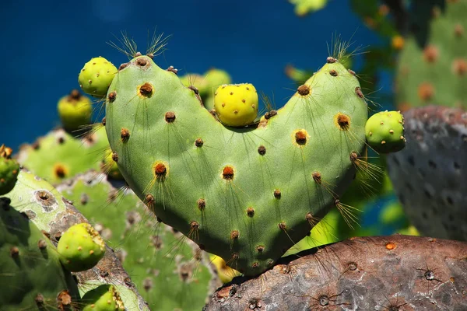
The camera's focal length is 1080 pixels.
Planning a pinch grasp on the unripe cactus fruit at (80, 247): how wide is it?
43 mm
